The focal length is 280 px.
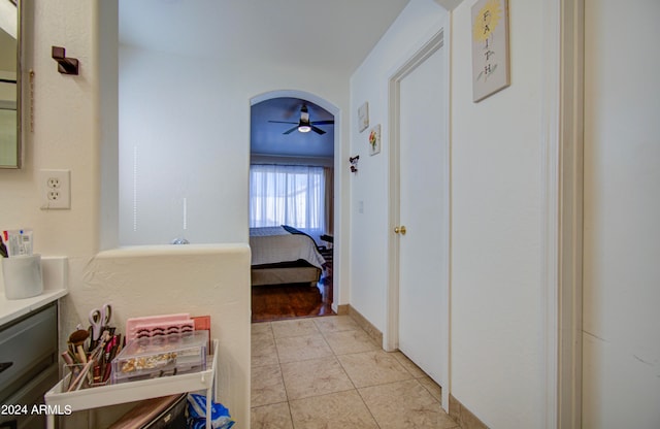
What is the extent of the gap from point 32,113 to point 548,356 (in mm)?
1796

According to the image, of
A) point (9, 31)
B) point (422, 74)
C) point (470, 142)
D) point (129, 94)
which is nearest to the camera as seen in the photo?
point (9, 31)

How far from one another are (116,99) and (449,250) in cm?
160

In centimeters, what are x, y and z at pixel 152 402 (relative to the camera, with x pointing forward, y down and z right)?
(81, 54, -51)

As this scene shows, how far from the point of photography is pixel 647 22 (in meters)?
0.78

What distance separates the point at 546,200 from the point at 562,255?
0.61 feet

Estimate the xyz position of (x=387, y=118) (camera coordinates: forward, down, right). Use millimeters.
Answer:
(2117, -720, 427)

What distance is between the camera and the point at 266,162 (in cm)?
696

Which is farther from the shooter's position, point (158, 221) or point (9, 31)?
point (158, 221)

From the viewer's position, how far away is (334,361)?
77.4 inches

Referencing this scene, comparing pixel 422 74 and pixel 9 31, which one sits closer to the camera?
pixel 9 31

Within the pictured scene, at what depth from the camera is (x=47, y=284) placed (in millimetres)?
834

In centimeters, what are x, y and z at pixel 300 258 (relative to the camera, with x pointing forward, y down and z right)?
(403, 62, -42)

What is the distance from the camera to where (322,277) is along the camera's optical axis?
4703 millimetres

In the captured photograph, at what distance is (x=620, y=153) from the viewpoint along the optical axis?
839 mm

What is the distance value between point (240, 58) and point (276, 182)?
14.9ft

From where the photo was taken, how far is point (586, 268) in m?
0.93

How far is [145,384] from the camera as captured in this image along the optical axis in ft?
2.41

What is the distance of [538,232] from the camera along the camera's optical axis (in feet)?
3.32

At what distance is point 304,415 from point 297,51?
2.60 m

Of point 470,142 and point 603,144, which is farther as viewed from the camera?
point 470,142

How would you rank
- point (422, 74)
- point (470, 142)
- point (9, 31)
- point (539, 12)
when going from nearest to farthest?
point (9, 31) < point (539, 12) < point (470, 142) < point (422, 74)

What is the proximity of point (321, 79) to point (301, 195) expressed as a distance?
4.54 meters
